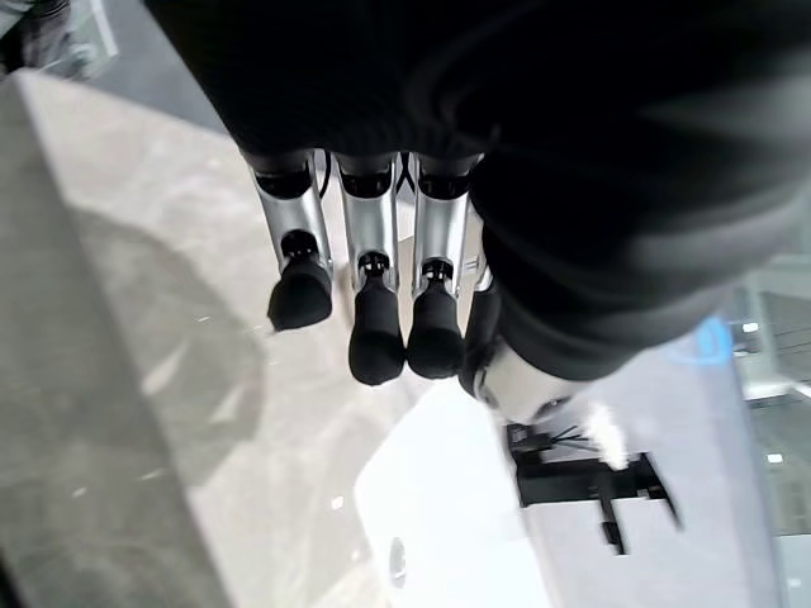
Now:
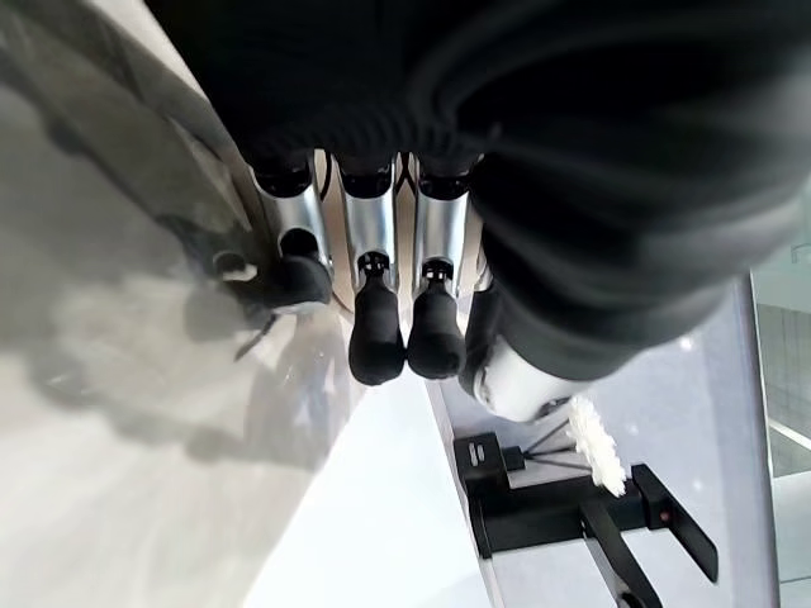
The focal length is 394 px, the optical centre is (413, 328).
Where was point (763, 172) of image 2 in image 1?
on the gripper
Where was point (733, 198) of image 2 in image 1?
on the gripper
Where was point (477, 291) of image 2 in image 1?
on the gripper
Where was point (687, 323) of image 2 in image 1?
on the gripper
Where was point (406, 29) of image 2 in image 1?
on the gripper
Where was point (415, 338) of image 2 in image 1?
on the gripper
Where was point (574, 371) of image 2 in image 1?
on the gripper
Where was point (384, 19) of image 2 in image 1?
on the gripper
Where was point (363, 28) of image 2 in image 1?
on the gripper
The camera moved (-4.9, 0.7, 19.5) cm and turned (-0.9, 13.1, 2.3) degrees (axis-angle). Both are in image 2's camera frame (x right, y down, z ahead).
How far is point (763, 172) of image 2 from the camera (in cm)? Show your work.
Match in image 1: it moves with the camera, so can't triangulate
Depth ~ 4.4 cm
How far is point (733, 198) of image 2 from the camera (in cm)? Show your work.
Match in image 1: it moves with the camera, so can't triangulate
Depth ~ 4.7 cm
